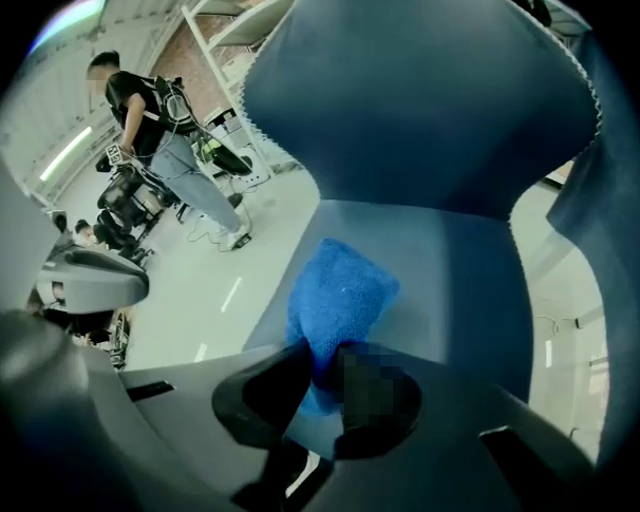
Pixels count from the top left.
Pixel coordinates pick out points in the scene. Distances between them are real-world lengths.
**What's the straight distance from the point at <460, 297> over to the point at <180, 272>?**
Roughly 70.8 inches.

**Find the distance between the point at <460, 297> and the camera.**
Roughly 6.0 inches.

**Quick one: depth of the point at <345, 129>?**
Roughly 7.5 inches.

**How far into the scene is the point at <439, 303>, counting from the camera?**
Roughly 6.2 inches.

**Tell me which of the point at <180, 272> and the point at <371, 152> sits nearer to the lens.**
The point at <371, 152>.

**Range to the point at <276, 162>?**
Roughly 57.3 inches.

